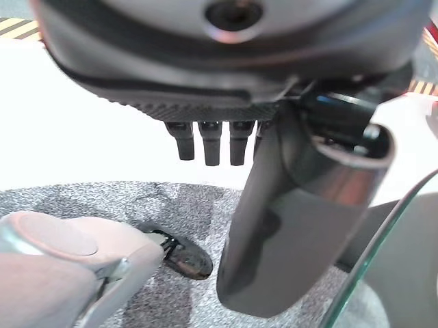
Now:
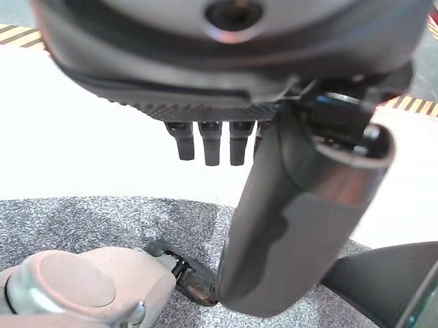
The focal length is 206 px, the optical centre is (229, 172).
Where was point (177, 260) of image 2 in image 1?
[166, 238]
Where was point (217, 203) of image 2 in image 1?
[203, 184]
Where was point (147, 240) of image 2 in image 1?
[136, 222]
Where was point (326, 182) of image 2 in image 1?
on the gripper
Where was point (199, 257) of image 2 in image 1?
[188, 235]
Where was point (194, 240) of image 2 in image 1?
[182, 219]
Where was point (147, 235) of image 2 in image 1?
[135, 218]
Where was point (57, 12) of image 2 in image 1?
on the gripper
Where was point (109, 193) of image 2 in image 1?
[94, 180]
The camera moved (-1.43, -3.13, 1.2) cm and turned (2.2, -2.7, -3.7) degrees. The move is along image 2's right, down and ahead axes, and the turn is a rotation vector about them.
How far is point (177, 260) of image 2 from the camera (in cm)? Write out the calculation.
Same point in image 1: (166, 238)
Lens distortion: small
With the camera's turn undone = (166, 238) rotated by (-2.2, 2.7, 3.7) degrees = (171, 242)
Shift in y = 242 − 260 = -18 px
Pixels from centre = 242 − 172 = 70 px
Depth = (focal length × move down − pixels from centre × move ahead) / shift = (206 × (-3.13) − 70 × 1.2) / (-18) = (-644.78 − 84) / (-18) = -728.78 / (-18) = 40.5 cm
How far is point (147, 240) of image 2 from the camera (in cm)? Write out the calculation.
Same point in image 1: (136, 222)
Lens distortion: small
With the camera's turn undone = (136, 222) rotated by (-2.2, 2.7, 3.7) degrees = (143, 224)
Shift in y = 224 − 240 = -16 px
Pixels from centre = 224 − 172 = 52 px
Depth = (focal length × move down − pixels from centre × move ahead) / shift = (206 × (-3.13) − 52 × 1.2) / (-16) = (-644.78 − 62.4) / (-16) = -707.18 / (-16) = 44.2 cm
